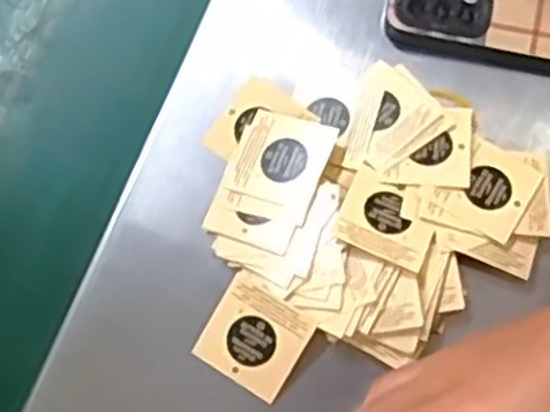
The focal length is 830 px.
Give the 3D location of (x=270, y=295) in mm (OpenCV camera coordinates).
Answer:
(-2, 41, 382)

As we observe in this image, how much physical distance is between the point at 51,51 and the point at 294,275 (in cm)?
18.3

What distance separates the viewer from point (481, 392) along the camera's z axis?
0.30m

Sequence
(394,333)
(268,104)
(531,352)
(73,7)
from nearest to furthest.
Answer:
(531,352) < (394,333) < (268,104) < (73,7)

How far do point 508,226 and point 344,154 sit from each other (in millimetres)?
85

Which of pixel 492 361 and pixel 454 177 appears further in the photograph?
pixel 454 177

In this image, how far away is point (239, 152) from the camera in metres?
0.41

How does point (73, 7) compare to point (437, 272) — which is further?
point (73, 7)

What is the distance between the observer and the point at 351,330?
0.37m

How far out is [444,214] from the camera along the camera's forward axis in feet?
1.27

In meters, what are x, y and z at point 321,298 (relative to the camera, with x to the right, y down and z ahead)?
(0.021, 0.042, 0.377)

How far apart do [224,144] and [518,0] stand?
0.16 m

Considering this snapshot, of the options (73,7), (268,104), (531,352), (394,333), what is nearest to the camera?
(531,352)

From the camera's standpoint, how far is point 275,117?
40.7 centimetres

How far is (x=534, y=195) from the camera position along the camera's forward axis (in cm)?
39.3

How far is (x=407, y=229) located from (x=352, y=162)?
44 millimetres

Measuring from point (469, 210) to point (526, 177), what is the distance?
0.04m

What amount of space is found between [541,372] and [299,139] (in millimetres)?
162

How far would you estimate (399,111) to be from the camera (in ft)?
1.33

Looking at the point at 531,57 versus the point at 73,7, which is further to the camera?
the point at 73,7

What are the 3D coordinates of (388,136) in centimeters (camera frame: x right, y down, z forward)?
(5.6, -3.4, 40.4)

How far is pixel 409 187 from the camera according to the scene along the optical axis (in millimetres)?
392

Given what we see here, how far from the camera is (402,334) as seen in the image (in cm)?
37.3
